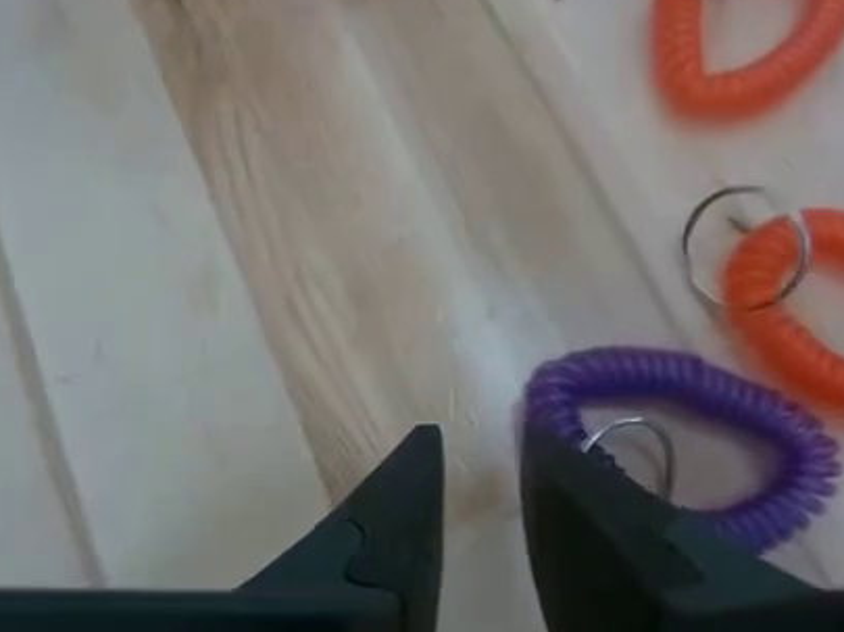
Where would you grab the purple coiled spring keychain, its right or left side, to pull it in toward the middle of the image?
left
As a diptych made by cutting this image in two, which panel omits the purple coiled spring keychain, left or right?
left
